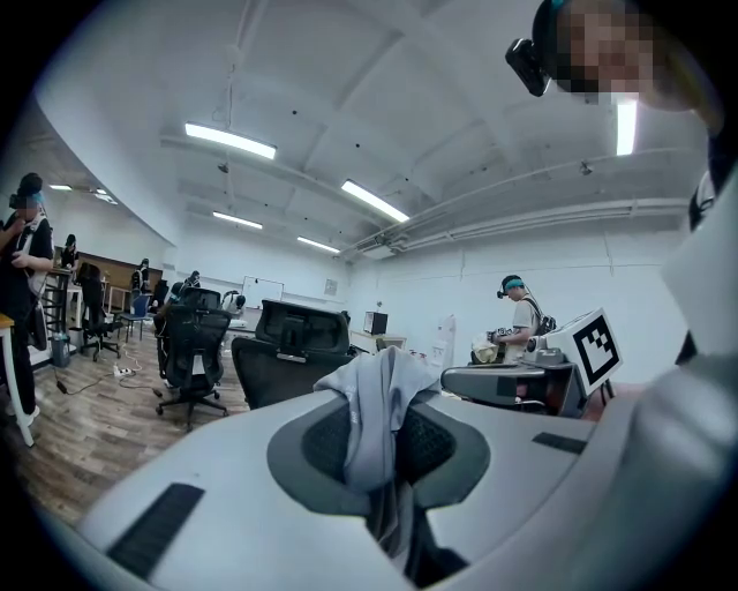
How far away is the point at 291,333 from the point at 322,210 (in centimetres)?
424.9

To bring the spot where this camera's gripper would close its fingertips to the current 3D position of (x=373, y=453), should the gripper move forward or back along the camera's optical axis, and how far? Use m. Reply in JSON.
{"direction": "back", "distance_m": 0.035}

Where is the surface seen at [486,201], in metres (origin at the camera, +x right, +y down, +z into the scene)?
(2.080, -1.705, 2.575)

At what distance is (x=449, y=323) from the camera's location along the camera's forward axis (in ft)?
9.873

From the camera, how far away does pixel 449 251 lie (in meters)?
3.414

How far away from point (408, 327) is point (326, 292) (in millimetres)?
3089

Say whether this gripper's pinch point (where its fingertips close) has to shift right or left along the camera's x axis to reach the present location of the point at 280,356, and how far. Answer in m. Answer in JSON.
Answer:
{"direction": "left", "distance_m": 0.282}

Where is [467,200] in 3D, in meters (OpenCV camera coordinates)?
(1.742, -1.721, 2.662)

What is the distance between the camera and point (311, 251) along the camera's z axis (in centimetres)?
556.7

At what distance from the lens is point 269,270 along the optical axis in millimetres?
4829

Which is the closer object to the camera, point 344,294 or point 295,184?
point 295,184

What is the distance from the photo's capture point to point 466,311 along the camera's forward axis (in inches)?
115.62

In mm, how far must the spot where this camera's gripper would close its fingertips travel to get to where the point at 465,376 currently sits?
104

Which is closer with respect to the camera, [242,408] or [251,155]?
[242,408]

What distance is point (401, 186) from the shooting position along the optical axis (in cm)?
302.0

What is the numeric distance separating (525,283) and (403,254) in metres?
2.853

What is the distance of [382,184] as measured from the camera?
3022mm

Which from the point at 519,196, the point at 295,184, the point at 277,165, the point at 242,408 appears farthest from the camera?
the point at 295,184

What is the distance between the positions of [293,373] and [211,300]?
114.2 centimetres

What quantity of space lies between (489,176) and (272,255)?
5739 millimetres

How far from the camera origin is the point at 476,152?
6.544 ft

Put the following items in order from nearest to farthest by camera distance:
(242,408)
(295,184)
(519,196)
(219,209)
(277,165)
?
(242,408), (519,196), (277,165), (295,184), (219,209)

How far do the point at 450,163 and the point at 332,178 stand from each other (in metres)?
2.150

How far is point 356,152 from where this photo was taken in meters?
2.378

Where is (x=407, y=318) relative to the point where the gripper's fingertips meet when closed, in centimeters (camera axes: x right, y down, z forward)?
(84.5, 45.6, 382.1)

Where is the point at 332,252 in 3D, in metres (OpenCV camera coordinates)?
(-1.226, -1.419, 5.477)
